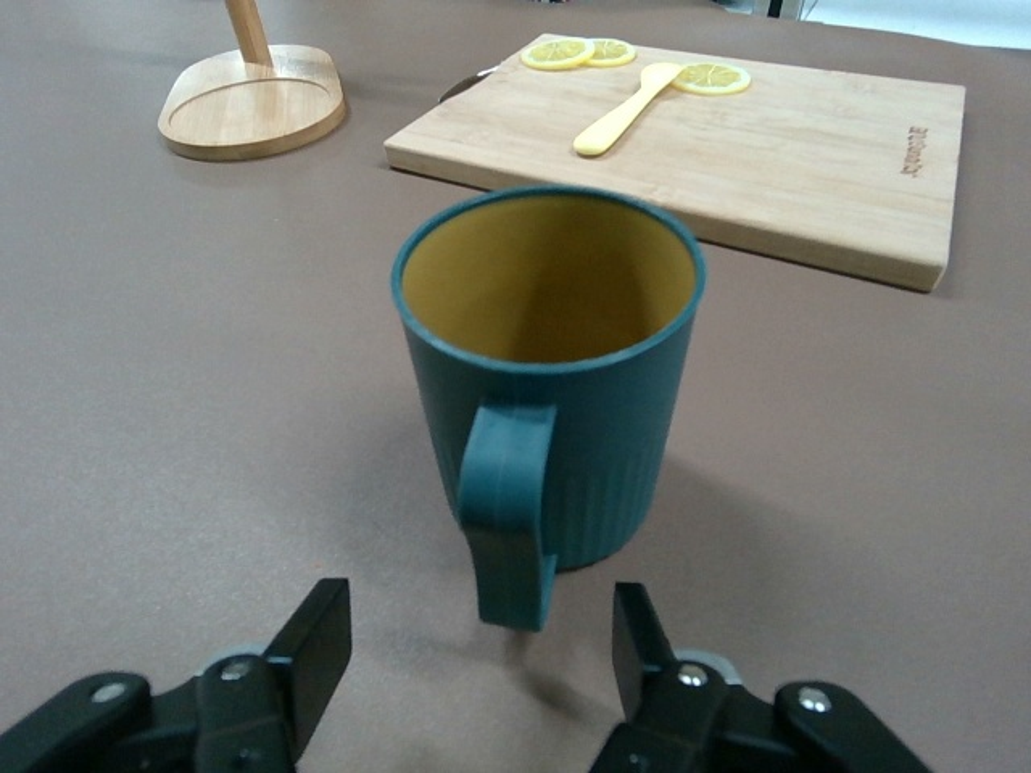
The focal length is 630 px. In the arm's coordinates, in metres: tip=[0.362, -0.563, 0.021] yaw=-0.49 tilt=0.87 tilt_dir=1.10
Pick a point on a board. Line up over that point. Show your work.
Board: pixel (806, 145)
Spot straight below the gripper: (481, 629)
Gap right in the picture ≈ 0.188 m
Gap up in the picture ≈ 0.301 m
Picture right, in the arm's axes = (cos(yaw), sin(yaw)) = (cos(-0.49), sin(-0.49)) = (0.882, -0.471)
Picture up, in the arm's axes = (-sin(yaw), cos(yaw)) = (0.471, 0.882)
Move = gap right * picture right + gap up * picture up = 0.188 * (0.882, -0.471) + 0.301 * (0.471, 0.882) = (0.308, 0.177) m
Goal = tip + move = (0.362, -0.563) + (0.308, 0.177) = (0.670, -0.386) m
Length of the move = sqrt(0.308^2 + 0.177^2) = 0.355 m
Lined up already (within 0.02 m)? 0.355 >= 0.02, so no
